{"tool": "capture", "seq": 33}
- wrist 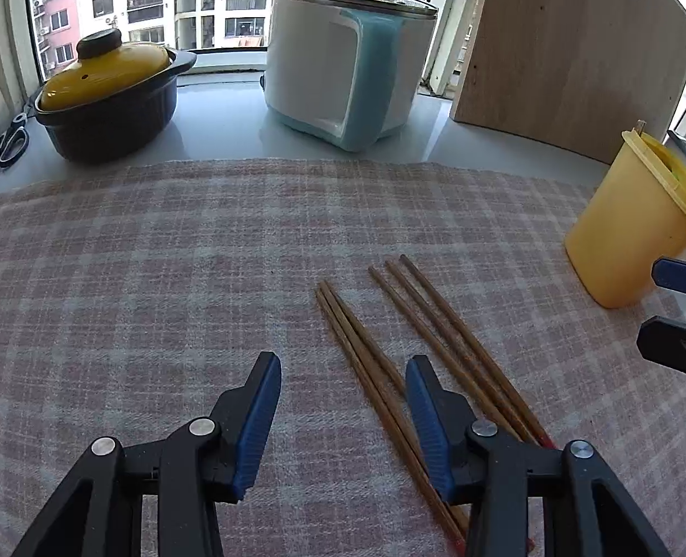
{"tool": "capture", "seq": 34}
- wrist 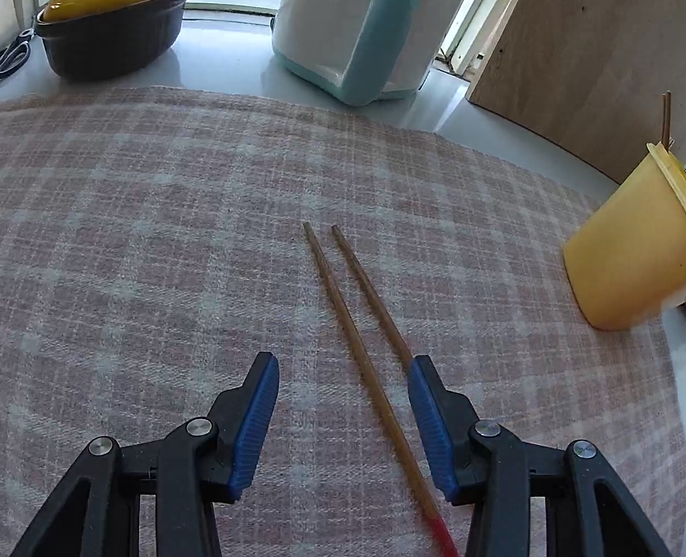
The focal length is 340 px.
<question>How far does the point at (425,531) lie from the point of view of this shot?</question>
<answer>I'd estimate 13.1 centimeters.</answer>
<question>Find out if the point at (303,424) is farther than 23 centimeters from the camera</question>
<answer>Nope</answer>
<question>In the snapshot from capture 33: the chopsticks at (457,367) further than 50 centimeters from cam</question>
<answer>Nope</answer>
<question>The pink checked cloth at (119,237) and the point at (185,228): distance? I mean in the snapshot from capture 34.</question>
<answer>~3.9 centimeters</answer>
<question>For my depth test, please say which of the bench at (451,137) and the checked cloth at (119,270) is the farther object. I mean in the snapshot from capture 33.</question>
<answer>The bench lies farther out.</answer>
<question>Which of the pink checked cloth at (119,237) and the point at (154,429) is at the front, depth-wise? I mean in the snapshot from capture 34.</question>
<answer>That's the point at (154,429).</answer>
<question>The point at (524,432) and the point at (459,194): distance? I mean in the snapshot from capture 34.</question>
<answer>About 18.1 centimeters, straight-line.</answer>
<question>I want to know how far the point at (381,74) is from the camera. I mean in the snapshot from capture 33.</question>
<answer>Estimated at 22.2 centimeters.</answer>
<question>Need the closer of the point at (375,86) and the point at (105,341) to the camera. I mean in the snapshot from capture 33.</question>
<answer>That would be the point at (105,341).</answer>
